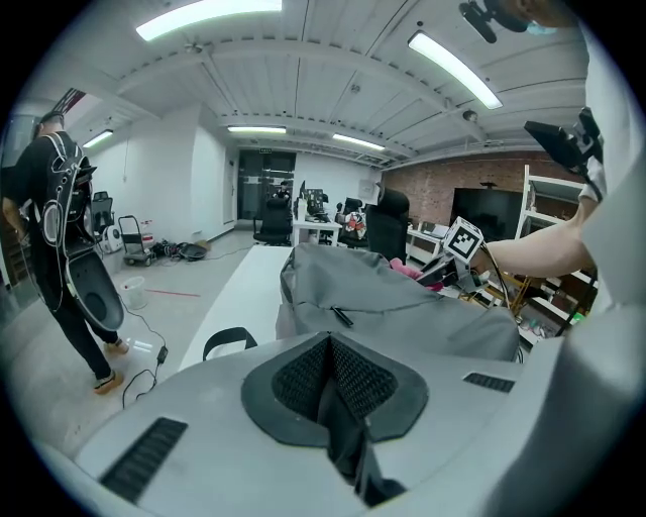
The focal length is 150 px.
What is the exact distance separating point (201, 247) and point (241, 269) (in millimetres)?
2662

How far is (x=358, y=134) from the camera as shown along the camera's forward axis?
2.98 m

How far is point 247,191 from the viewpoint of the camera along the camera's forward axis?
451.0 cm

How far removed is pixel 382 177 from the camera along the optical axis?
487.6cm

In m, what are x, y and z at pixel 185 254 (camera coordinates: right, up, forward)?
(-2.370, 0.054, 2.026)

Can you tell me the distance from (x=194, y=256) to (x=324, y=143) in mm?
3996

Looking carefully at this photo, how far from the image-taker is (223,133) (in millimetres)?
2650

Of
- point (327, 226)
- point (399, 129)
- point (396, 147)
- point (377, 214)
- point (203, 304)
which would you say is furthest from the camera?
point (396, 147)

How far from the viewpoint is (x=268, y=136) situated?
3.24 m

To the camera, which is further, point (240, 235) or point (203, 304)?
point (240, 235)

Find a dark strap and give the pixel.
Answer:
(345,440)

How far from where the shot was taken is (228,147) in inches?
123.33

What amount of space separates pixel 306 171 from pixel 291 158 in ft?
2.32

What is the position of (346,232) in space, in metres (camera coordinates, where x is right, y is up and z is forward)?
(0.348, 0.446, 2.638)

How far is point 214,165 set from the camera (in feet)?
8.81

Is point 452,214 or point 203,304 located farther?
point 452,214

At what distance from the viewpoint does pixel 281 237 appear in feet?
7.79

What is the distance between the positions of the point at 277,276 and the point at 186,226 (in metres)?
3.05
